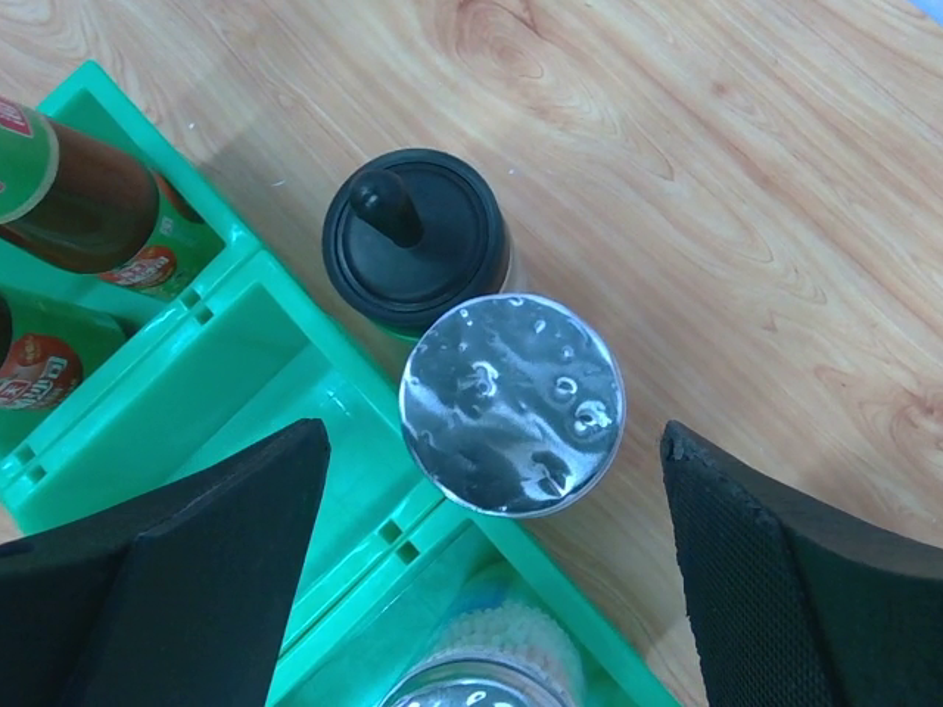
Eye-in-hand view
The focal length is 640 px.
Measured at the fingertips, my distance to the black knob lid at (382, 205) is 70 mm.
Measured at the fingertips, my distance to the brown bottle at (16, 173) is 172 mm.
